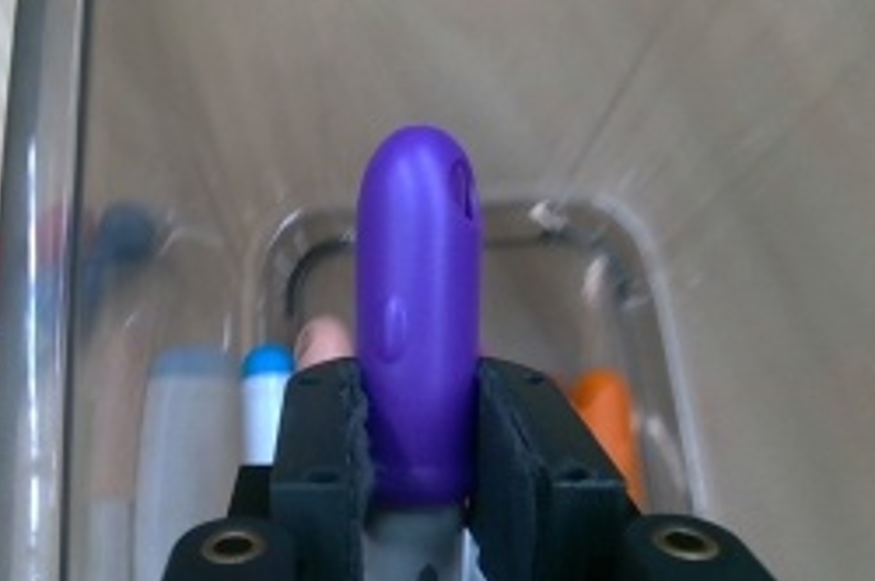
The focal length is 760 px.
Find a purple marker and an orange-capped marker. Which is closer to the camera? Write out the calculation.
Purple marker: at (418, 323), depth ~ 10.2 cm
Orange-capped marker: at (610, 411), depth ~ 20.3 cm
Compare the depths: 10.2 < 20.3
Answer: purple marker
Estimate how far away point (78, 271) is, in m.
0.097
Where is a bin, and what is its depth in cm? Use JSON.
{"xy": [40, 299], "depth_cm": 9.2}
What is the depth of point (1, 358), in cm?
9.0
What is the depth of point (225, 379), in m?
0.222
